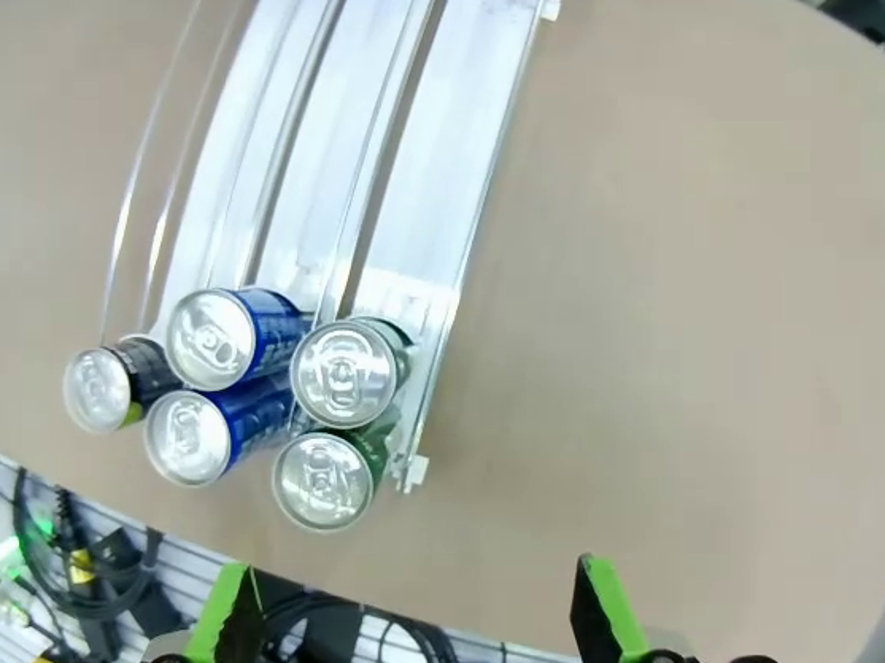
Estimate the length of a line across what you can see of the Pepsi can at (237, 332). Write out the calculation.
Actual size ≈ 4.6 cm
Endpoints: (236, 290), (240, 382)
Size in pixels = √((240 − 236)² + (382 − 290)²) = 92 px
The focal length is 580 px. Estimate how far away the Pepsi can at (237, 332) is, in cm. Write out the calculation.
Distance from the camera = focal length × actual size / size in pixels = 580 × 4.6 / 92 = 29.0 cm
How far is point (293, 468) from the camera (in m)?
0.28
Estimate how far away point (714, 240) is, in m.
0.38
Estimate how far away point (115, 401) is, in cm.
30.2
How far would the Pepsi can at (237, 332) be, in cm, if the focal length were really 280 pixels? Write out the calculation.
Distance from the camera = focal length × actual size / size in pixels = 280 × 4.6 / 92 = 14.0 cm
